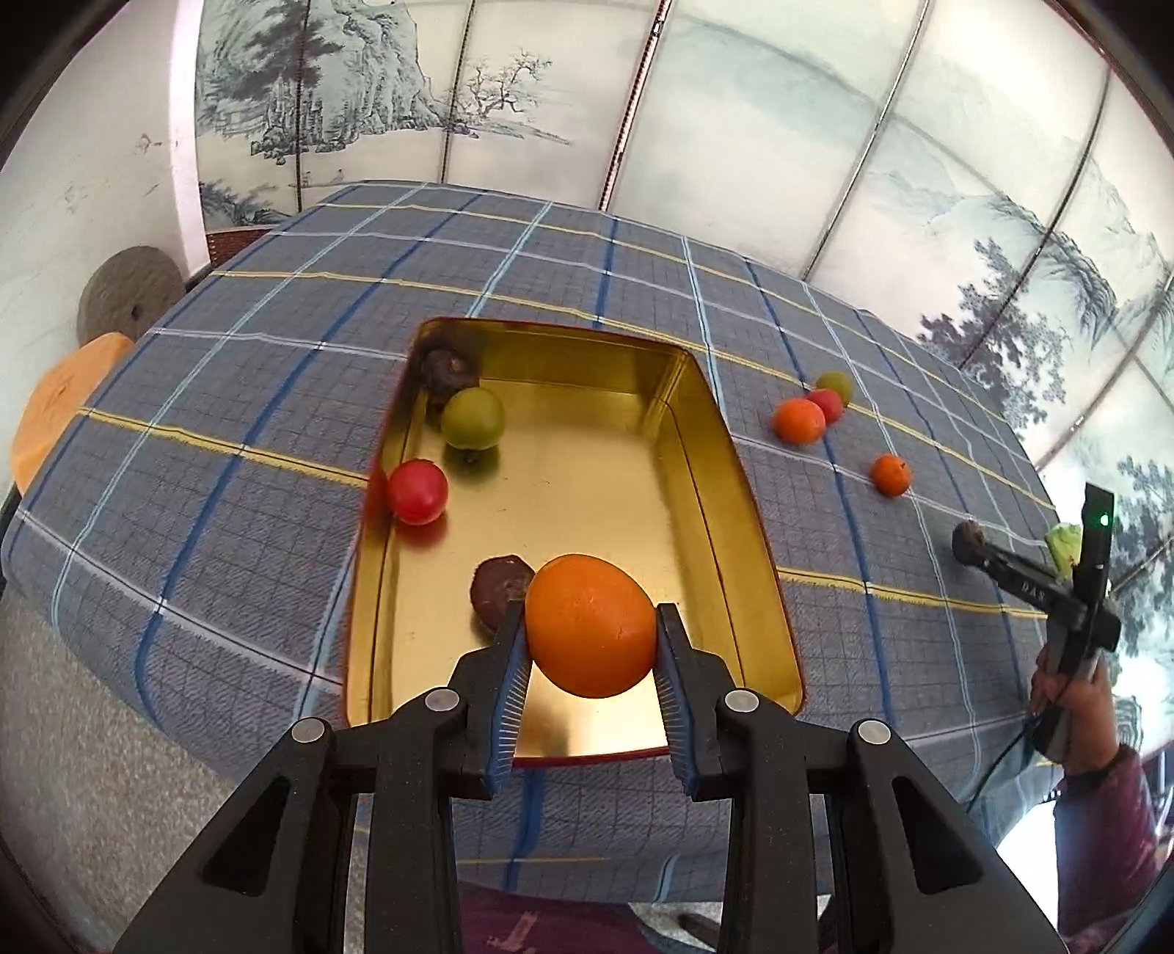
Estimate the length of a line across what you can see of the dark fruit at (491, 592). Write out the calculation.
True span ≈ 3.0 cm
Edges: (475, 612), (520, 558)
Span in the image = √((520 - 475)² + (612 - 558)²) = 70 px
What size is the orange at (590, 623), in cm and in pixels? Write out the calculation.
True span ≈ 3.6 cm
Edges: (590, 555), (590, 697)
Span in the image = 697 - 555 = 142 px
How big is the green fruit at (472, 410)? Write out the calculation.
True span ≈ 3.4 cm
Edges: (472, 387), (472, 450)
Span in the image = 450 - 387 = 63 px
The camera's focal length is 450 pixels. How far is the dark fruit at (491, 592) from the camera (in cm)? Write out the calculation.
Distance from the camera = focal length · true span / span in the image = 450 · 3.0 / 70 = 19.3 cm
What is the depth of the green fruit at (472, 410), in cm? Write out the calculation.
Distance from the camera = focal length · true span / span in the image = 450 · 3.4 / 63 = 24.3 cm
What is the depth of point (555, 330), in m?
0.269
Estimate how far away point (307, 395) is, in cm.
25.5
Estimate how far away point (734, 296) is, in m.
0.490
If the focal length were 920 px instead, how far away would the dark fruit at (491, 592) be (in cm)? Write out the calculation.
Distance from the camera = focal length · true span / span in the image = 920 · 3.0 / 70 = 39.4 cm
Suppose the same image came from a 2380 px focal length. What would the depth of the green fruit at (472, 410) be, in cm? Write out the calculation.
Distance from the camera = focal length · true span / span in the image = 2380 · 3.4 / 63 = 128.4 cm
